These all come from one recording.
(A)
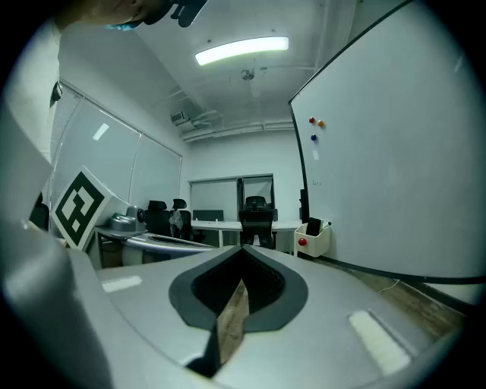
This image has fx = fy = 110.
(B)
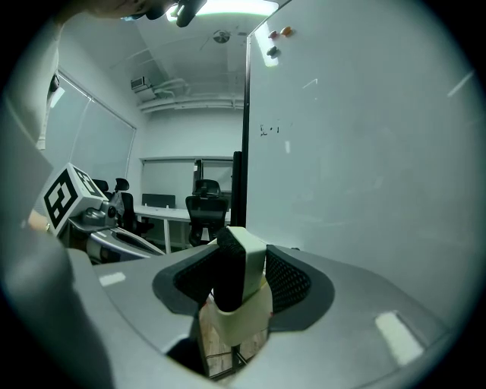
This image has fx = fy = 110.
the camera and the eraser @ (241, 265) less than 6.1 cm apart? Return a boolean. false
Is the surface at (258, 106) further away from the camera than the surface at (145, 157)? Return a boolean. false
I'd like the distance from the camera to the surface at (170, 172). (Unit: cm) I'd estimate 208 cm.
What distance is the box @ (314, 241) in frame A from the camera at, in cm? Close to 36 cm.
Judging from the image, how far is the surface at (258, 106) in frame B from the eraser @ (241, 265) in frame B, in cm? roughly 26 cm
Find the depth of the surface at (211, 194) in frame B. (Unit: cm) About 128 cm from the camera.
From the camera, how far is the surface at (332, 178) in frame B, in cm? Maybe 10 cm.
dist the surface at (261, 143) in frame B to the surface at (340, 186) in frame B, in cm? 14 cm or so.
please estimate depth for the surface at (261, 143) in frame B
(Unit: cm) The camera is 19 cm from the surface at (261, 143) in frame B.
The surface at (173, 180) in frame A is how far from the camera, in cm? 241 cm, roughly.
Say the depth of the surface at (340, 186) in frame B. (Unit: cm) Looks like 9 cm.
